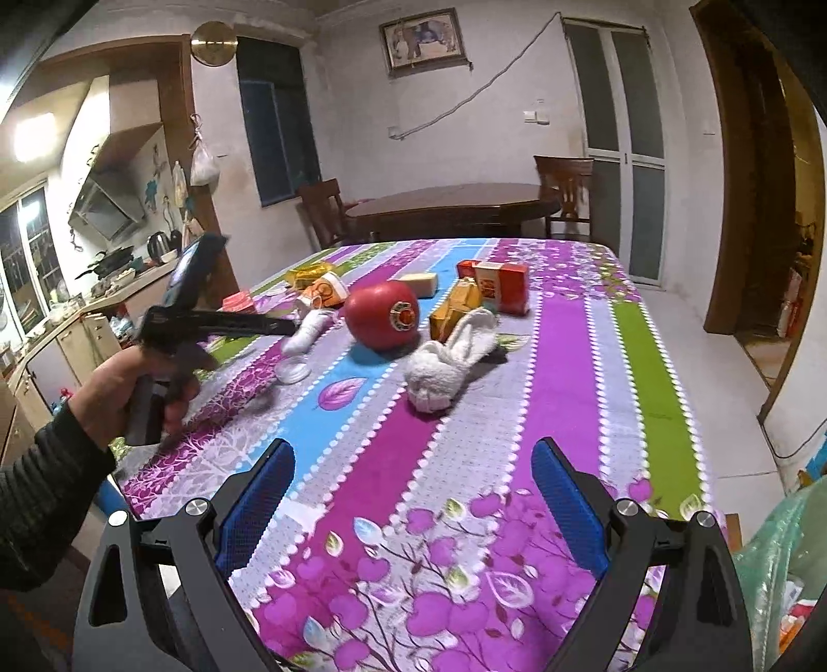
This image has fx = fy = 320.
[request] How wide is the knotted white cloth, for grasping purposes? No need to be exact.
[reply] About 4 centimeters
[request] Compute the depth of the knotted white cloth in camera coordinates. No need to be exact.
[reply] About 23 centimeters
